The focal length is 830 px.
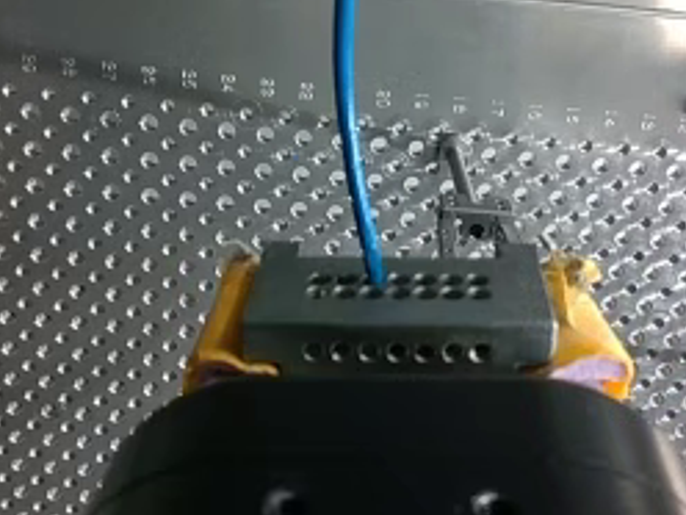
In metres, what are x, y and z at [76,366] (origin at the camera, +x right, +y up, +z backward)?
(-0.164, -0.067, -0.529)

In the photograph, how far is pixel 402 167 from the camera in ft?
1.53

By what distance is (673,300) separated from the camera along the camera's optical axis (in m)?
0.48

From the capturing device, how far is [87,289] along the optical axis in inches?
19.92

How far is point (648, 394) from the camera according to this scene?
0.51m

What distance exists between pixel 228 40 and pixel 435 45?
4.31 inches

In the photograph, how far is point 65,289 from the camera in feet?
1.67

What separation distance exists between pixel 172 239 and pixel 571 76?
0.797ft

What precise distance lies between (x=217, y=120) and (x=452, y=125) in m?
0.13

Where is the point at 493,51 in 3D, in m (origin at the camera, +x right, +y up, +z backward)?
(0.080, 0.110, -0.438)

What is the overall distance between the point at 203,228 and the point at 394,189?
11.3 centimetres

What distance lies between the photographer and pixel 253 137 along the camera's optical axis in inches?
18.35

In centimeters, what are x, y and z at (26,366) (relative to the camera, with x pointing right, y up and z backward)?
(-19.3, -6.7, -52.9)

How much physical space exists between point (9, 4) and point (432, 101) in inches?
8.87

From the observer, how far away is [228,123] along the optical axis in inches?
18.27

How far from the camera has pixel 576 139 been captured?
45.1cm

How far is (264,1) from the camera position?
17.04 inches

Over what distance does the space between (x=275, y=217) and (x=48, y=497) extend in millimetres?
252
